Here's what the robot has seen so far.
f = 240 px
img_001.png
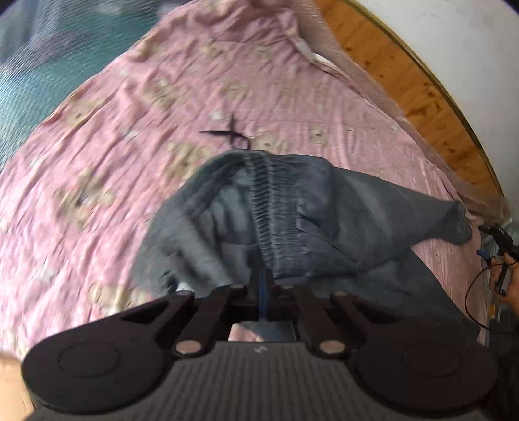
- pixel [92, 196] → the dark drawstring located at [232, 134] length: 0.199 m
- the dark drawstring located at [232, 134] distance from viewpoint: 0.320 m
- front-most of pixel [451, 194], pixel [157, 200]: pixel [157, 200]
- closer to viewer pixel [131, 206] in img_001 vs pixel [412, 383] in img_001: pixel [412, 383] in img_001
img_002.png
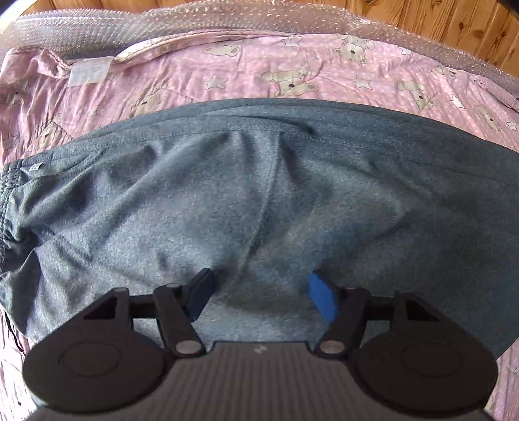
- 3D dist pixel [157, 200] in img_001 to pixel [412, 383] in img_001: 0.253 m
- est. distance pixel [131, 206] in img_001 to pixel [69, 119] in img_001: 0.154 m
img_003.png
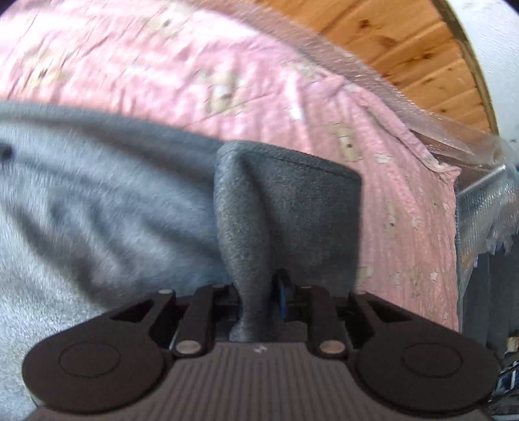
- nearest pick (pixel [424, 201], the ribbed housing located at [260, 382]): the ribbed housing located at [260, 382]
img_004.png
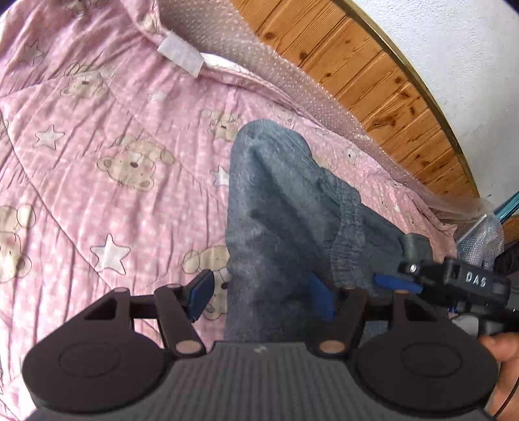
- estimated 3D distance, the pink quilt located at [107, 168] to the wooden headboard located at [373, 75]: 0.428 m
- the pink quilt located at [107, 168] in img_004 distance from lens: 0.159 m
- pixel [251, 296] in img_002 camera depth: 0.149 m
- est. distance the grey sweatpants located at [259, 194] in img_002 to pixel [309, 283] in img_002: 0.072 m
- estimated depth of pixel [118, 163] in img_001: 0.229 m
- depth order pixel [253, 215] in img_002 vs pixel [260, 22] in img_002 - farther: pixel [260, 22] in img_002
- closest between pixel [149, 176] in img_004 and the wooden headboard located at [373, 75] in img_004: pixel [149, 176] in img_004
